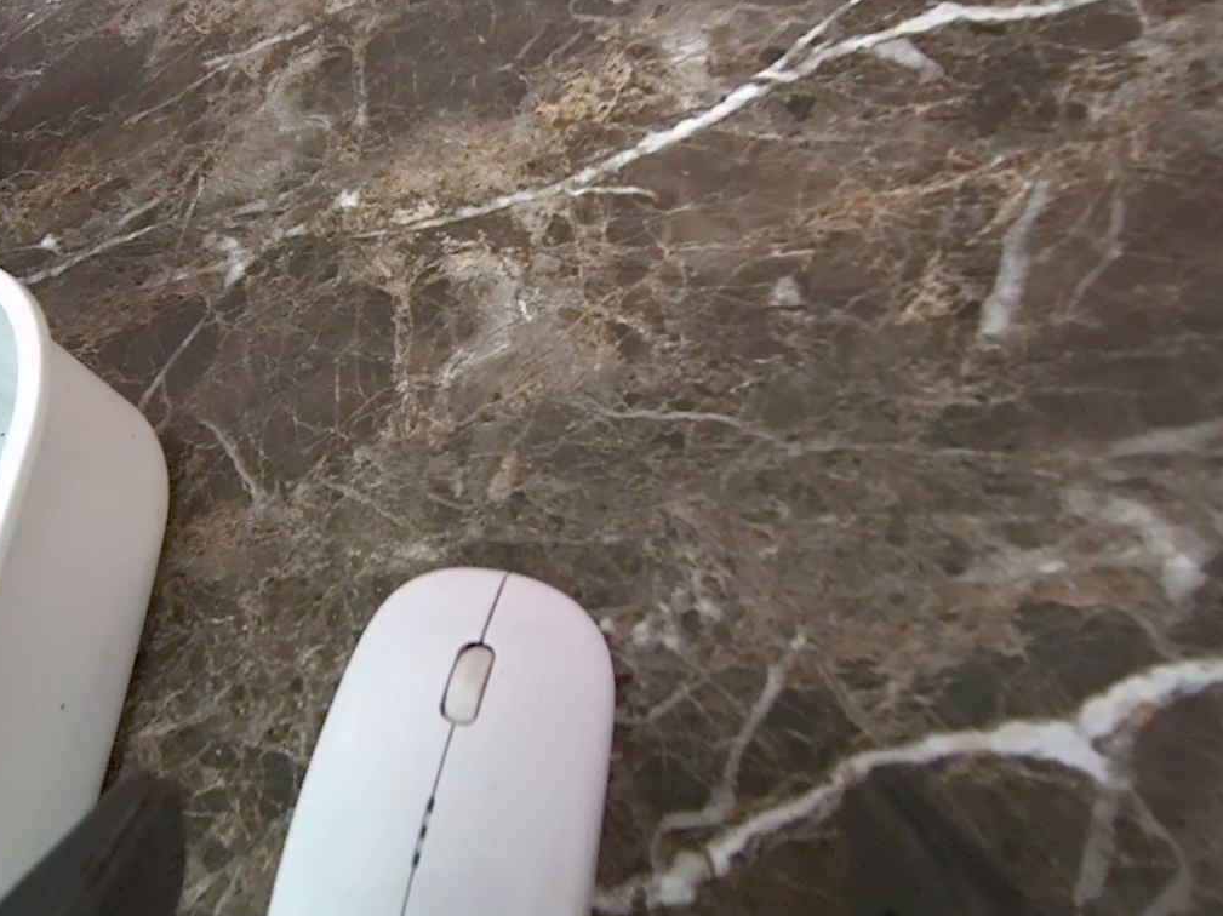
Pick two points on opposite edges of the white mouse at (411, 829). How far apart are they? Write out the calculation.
True size: about 5.8 cm
Opposite edges: (294, 814), (595, 855)
Size in the image = sqrt((595 - 294)^2 + (855 - 814)^2) = 304 px
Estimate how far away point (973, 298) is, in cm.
19.1
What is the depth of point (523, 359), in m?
0.221
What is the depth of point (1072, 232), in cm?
19.0
